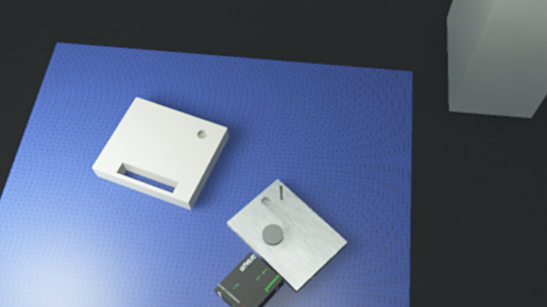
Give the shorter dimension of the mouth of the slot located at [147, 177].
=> 2.7 centimetres.
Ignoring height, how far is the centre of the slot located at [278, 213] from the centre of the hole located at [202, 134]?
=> 22.3 centimetres.
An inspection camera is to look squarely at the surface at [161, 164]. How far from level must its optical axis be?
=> 90 degrees.
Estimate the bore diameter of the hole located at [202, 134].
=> 2.1 centimetres.
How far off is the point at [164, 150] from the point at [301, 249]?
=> 33.1 centimetres.
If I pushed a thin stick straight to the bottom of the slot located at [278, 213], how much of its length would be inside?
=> 1.1 centimetres.
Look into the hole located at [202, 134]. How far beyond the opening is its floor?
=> 1.1 centimetres.
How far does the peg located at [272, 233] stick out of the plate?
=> 1.0 centimetres.
